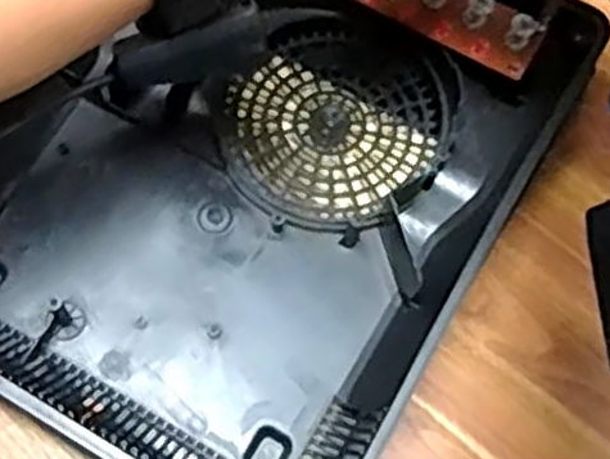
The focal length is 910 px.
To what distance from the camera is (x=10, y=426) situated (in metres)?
0.470

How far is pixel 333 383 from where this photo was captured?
18.50 inches

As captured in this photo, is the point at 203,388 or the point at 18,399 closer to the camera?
the point at 18,399

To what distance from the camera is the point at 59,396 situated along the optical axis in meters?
0.452

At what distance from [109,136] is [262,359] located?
0.505ft

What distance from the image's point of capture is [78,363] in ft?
1.523

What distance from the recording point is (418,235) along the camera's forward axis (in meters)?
0.502

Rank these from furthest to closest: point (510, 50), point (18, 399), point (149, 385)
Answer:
point (510, 50), point (149, 385), point (18, 399)

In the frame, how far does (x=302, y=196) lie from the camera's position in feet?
1.665

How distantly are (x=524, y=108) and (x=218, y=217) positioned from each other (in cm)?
18.0

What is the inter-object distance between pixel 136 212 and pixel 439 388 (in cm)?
19.1

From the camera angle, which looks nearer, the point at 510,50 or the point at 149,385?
the point at 149,385

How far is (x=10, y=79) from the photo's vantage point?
1.194 feet

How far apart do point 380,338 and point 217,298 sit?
0.089 m

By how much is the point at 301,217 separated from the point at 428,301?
8.5cm

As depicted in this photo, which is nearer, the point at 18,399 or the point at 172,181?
the point at 18,399

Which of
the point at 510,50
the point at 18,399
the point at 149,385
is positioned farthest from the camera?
the point at 510,50

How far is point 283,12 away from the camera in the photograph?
1.744 feet

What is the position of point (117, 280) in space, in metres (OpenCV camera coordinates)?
(-0.102, 0.028, 0.483)

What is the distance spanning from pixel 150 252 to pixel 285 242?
0.242ft

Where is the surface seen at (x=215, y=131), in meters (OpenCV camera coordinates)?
(-0.051, -0.055, 0.511)

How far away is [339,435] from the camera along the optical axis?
0.453 m

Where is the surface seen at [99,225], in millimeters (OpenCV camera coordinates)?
(-114, -2, 494)
